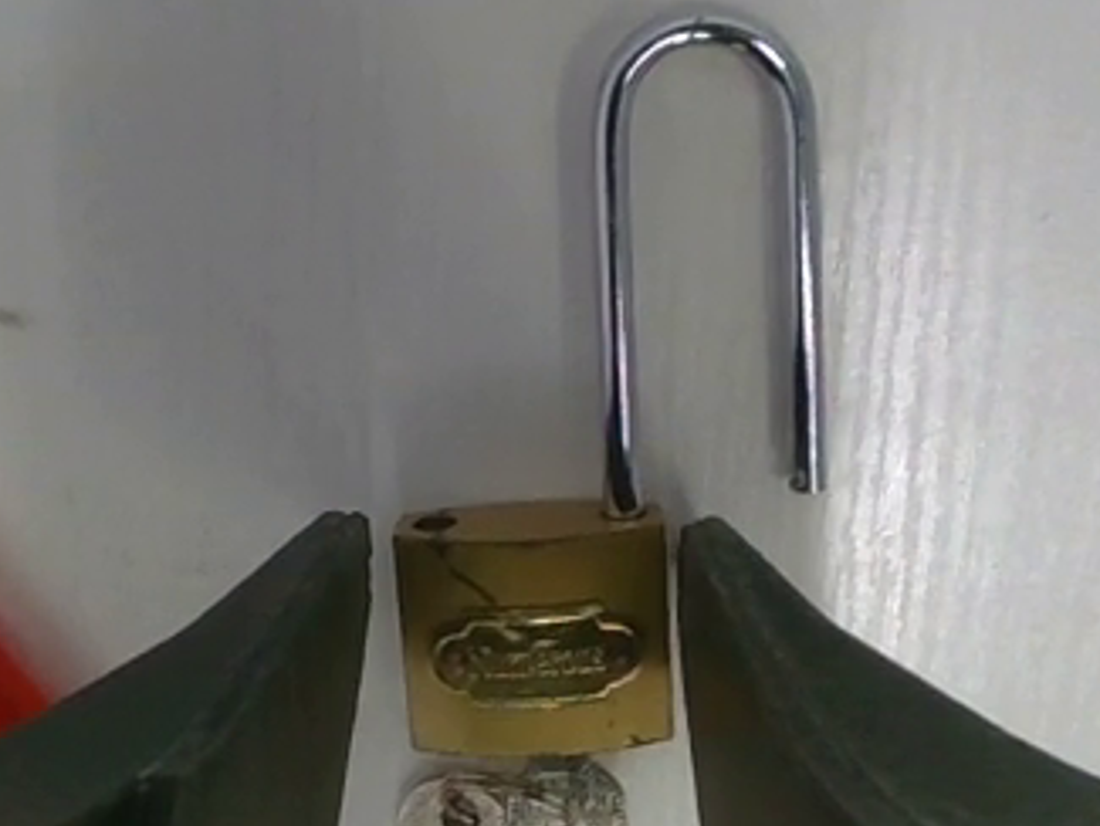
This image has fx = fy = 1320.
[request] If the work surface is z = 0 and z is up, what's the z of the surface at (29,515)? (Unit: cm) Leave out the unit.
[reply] 0.0
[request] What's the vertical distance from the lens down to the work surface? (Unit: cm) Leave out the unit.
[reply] 14.4
